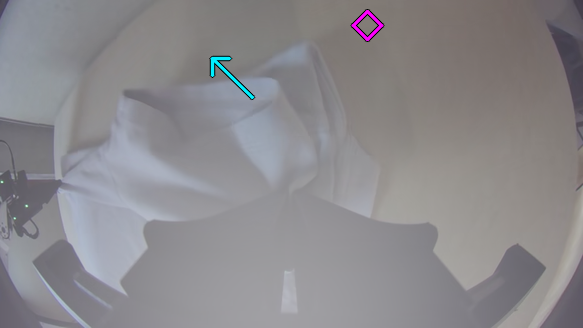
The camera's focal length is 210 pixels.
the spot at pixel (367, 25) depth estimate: 12.2 cm
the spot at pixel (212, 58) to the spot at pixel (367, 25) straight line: 12.1 cm
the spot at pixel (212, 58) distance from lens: 15.2 cm
